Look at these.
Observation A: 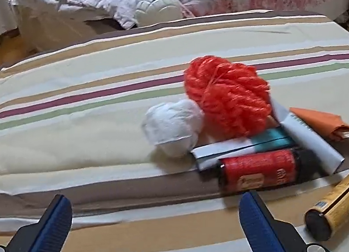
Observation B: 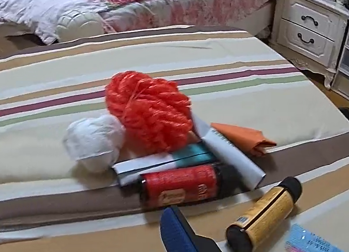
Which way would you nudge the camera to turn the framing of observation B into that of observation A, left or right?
left
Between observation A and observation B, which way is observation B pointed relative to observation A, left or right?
right
